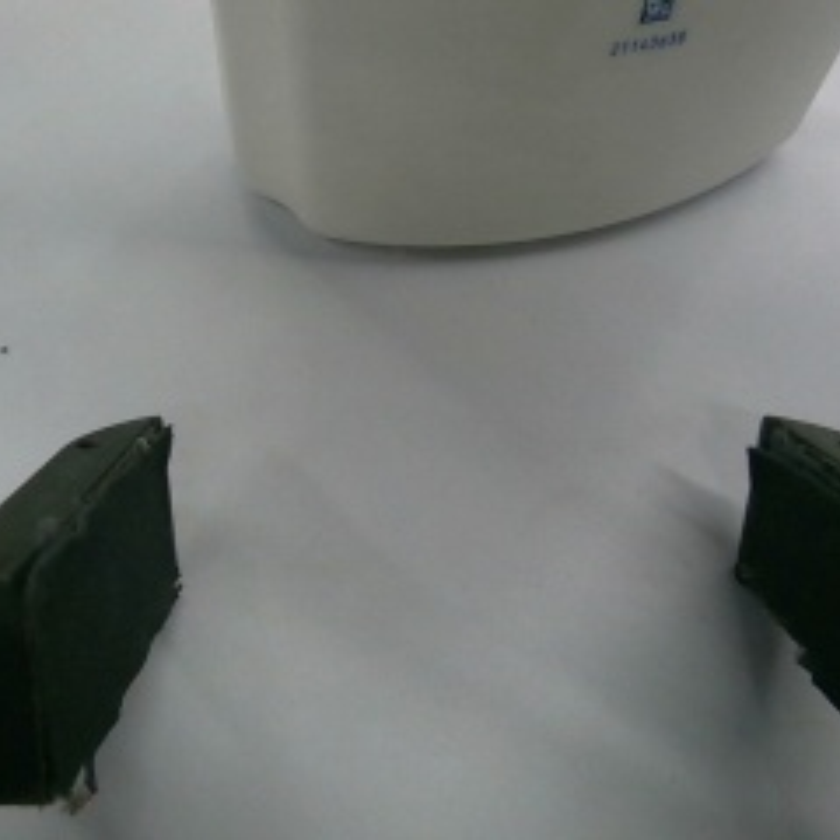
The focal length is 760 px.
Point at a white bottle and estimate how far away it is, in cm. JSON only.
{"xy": [526, 120], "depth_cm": 10.3}
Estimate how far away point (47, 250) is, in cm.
12.9
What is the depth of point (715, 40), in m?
0.100
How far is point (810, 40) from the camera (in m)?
0.109
